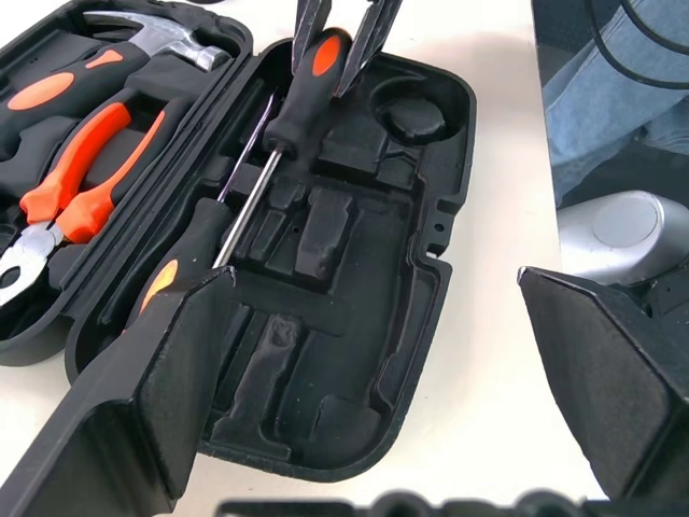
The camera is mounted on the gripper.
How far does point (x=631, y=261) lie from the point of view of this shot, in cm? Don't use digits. Thirty-five centimetres
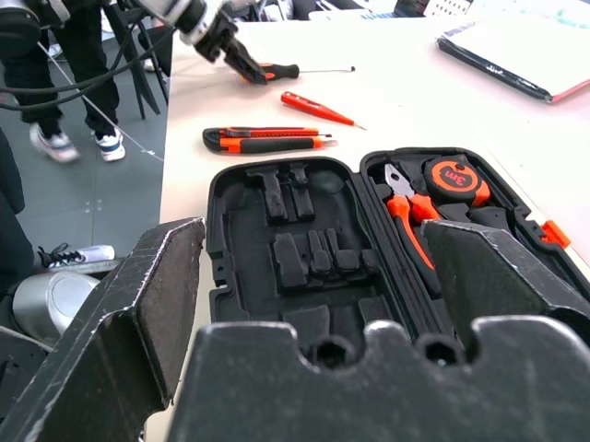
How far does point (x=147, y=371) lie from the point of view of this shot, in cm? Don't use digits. Seven centimetres
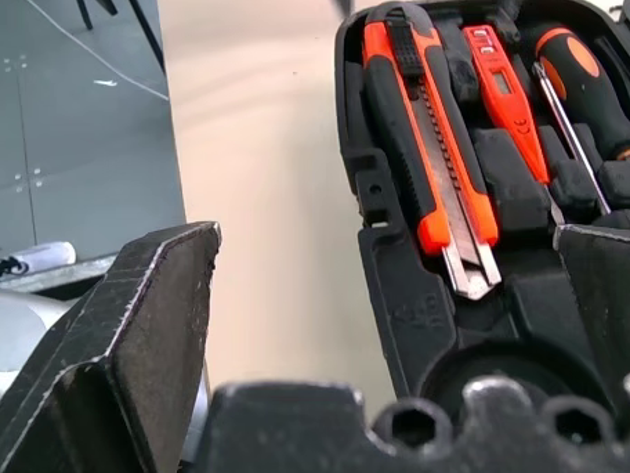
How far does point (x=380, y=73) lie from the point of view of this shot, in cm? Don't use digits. Twenty-three centimetres
